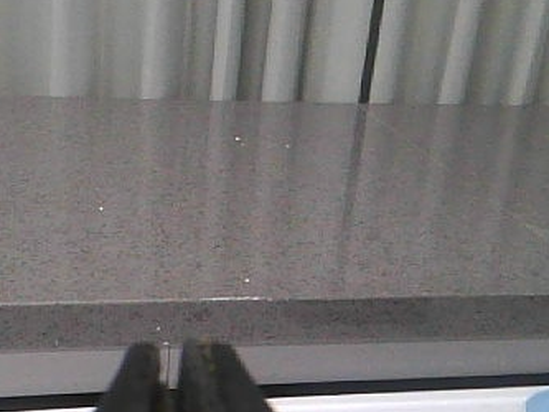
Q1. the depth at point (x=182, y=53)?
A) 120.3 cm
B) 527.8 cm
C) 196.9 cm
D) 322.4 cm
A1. A

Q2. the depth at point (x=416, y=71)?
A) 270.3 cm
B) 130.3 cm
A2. B

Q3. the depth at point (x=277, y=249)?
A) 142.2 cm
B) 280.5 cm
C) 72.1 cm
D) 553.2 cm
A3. C

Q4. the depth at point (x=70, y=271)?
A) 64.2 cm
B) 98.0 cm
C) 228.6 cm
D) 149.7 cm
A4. A

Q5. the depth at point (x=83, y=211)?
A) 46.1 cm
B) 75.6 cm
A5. B

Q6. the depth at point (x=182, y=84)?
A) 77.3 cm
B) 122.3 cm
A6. B

